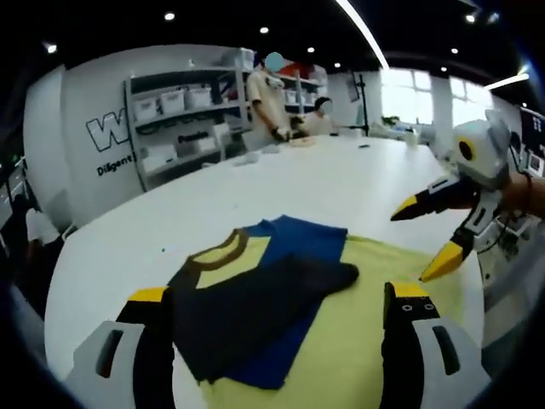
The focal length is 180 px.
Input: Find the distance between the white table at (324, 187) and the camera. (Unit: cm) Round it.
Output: ~53 cm.
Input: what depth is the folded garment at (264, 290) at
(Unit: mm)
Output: ~230 mm.
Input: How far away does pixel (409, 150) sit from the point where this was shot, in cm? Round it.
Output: ~100 cm.
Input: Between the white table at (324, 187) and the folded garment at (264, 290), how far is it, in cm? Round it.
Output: ~38 cm.
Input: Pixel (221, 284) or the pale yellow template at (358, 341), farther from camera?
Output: Pixel (221, 284).
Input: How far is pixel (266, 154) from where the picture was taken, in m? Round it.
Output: ~1.08 m.
